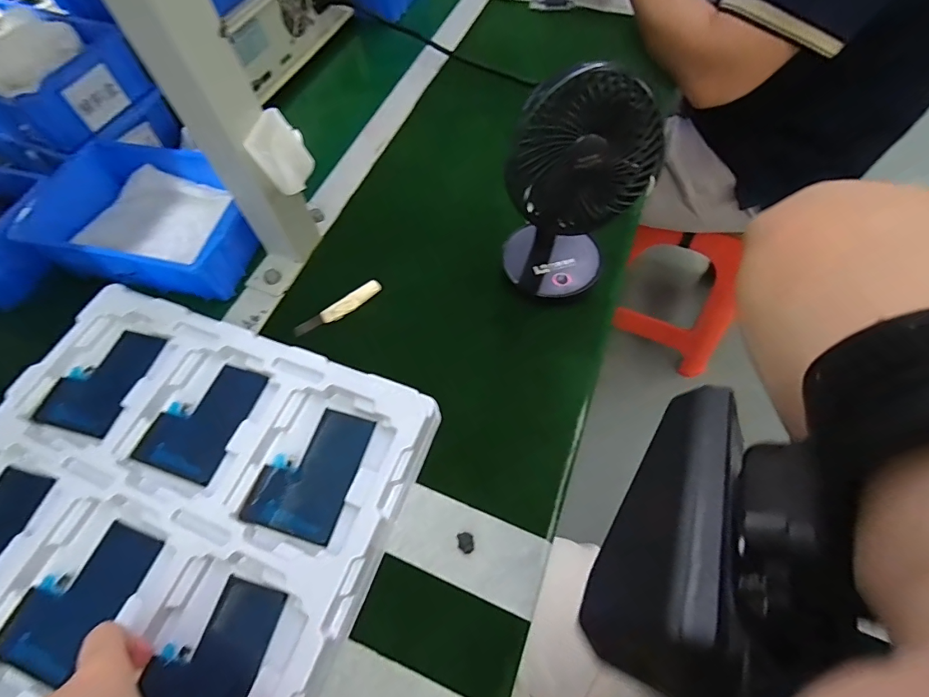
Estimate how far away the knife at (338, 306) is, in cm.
41.2
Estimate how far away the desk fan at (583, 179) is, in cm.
34.4
